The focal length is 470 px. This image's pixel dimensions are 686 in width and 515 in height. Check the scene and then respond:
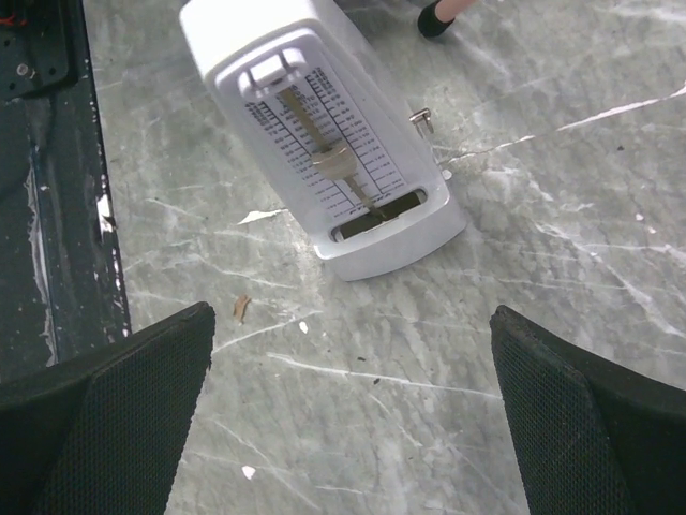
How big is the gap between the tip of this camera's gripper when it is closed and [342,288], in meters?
0.17

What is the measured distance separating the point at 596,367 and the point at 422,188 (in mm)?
158

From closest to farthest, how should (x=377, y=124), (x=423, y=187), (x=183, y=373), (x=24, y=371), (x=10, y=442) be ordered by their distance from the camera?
(x=10, y=442)
(x=183, y=373)
(x=377, y=124)
(x=423, y=187)
(x=24, y=371)

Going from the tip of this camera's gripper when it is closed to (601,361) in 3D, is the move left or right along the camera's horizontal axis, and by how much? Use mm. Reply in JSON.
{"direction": "right", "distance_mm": 52}

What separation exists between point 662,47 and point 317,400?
12.63 inches

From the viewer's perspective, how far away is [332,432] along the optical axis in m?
0.31

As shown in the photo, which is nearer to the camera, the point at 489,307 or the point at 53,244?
the point at 489,307

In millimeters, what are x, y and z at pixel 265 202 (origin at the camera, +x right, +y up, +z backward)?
(-56, 40, -341)

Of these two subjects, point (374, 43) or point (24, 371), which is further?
point (24, 371)

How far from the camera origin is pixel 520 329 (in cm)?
11.9

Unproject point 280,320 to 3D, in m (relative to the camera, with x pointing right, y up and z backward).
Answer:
(-0.044, -0.044, -0.329)

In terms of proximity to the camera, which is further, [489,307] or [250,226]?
[250,226]

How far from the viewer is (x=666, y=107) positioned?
0.28 metres

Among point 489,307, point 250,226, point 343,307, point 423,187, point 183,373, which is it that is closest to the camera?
point 183,373

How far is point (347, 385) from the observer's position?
0.31 m

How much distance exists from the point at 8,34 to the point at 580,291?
0.50 metres

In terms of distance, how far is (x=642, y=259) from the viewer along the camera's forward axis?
27.4 centimetres

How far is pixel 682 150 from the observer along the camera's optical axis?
0.899 feet

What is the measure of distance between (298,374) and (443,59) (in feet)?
0.79

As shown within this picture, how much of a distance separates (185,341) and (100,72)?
35.2 cm

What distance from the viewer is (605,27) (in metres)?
0.29

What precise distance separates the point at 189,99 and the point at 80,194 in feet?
0.38

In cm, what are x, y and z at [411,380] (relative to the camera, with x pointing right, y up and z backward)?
(4.5, -8.0, -30.2)

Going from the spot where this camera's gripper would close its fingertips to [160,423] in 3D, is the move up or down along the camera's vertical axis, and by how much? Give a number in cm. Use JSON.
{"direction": "down", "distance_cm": 2.2}

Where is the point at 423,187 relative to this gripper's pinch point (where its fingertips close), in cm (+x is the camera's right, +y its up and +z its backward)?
(3.9, 5.4, -8.7)

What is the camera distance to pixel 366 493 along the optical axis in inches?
11.89

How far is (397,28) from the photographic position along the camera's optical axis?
32.9 cm
